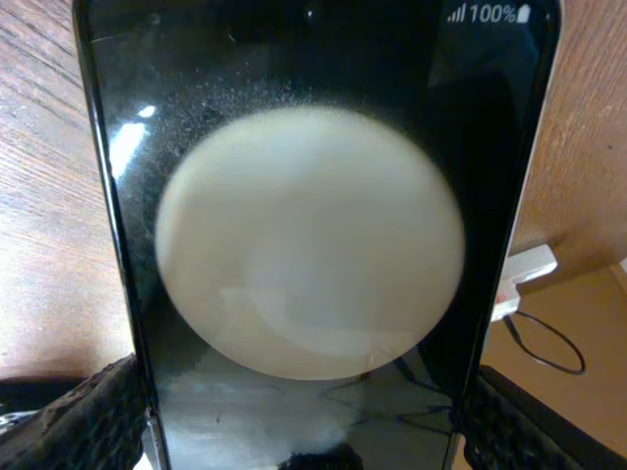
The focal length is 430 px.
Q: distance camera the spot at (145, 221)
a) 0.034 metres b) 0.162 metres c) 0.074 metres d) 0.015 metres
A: c
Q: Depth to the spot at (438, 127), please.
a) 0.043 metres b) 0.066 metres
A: b
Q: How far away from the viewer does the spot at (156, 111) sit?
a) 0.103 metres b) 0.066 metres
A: b
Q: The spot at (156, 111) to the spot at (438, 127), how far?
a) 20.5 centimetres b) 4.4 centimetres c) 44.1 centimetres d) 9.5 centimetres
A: b
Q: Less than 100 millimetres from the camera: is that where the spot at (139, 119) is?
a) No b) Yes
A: b
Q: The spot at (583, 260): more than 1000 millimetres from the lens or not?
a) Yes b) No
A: b
